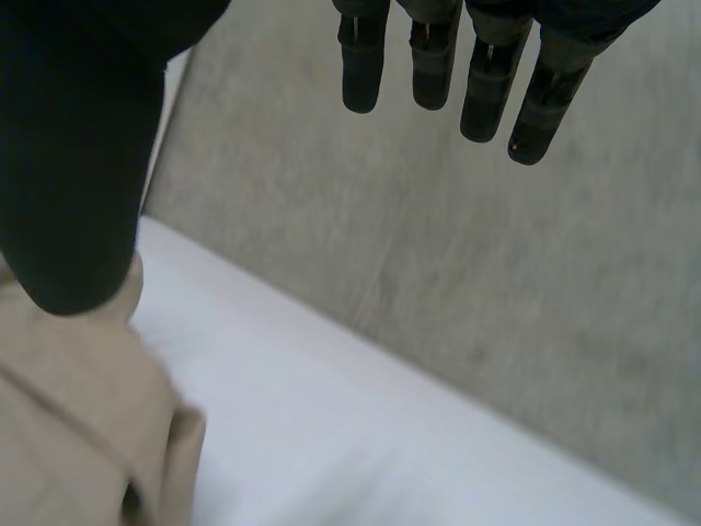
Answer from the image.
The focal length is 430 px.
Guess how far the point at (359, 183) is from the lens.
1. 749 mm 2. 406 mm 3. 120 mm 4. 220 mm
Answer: 1
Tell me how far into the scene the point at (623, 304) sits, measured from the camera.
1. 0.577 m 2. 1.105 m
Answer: 1
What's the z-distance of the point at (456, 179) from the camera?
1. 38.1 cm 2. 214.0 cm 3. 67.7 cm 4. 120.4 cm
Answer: 3
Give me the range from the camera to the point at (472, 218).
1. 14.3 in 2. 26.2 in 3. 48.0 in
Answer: 2
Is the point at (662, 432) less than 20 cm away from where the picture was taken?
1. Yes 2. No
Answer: 2
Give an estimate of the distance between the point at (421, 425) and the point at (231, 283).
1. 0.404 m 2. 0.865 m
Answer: 1
